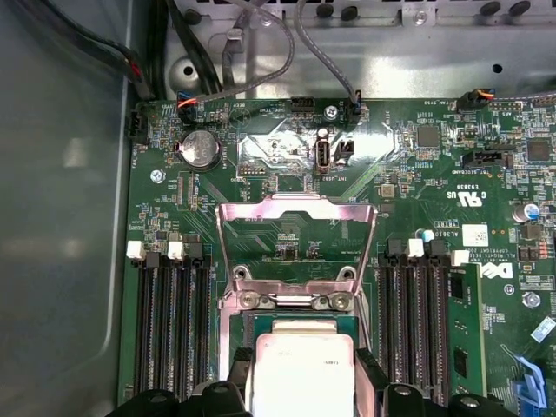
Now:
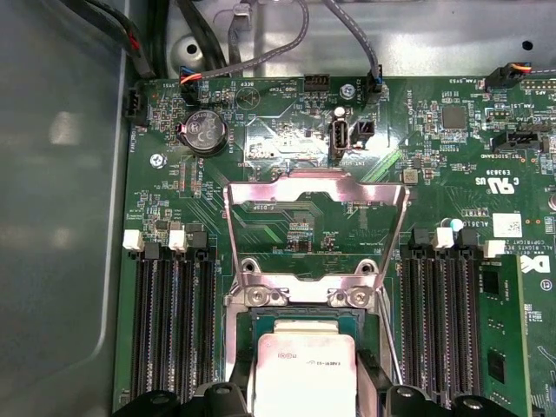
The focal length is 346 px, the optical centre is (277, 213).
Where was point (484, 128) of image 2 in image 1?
[455, 146]
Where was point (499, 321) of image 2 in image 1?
[463, 322]
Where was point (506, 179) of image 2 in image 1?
[474, 193]
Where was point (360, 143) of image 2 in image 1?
[342, 160]
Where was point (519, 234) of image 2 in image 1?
[486, 244]
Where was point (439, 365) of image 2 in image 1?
[411, 362]
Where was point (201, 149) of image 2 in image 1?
[197, 166]
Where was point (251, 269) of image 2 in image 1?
[243, 276]
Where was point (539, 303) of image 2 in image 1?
[502, 306]
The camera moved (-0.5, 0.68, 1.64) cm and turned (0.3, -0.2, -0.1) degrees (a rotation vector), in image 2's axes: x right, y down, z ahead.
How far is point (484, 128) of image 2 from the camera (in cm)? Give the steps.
In image 1: (455, 146)
Lens distortion: small
Corrected for the turn = (455, 146) rotated by (-0.3, 0.2, 0.1) degrees = (456, 148)
Shift in x = 456 - 484 = -28 px
Pixels from centre = 456 - 277 = 179 px
Depth = (focal length × move right - pixels from centre × move ahead) / shift = (346 × (-0.5) - 179 × 1.64) / (-28) = (-173 - 293.56) / (-28) = -466.56 / (-28) = 16.7 cm
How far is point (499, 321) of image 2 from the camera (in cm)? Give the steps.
In image 1: (463, 322)
Lens distortion: small
Corrected for the turn = (463, 322) rotated by (-0.3, 0.2, 0.1) degrees = (465, 325)
Shift in x = 465 - 499 = -34 px
Pixels from centre = 465 - 277 = 188 px
Depth = (focal length × move right - pixels from centre × move ahead) / shift = (346 × (-0.5) - 188 × 1.64) / (-34) = (-173 - 308.32) / (-34) = -481.32 / (-34) = 14.2 cm
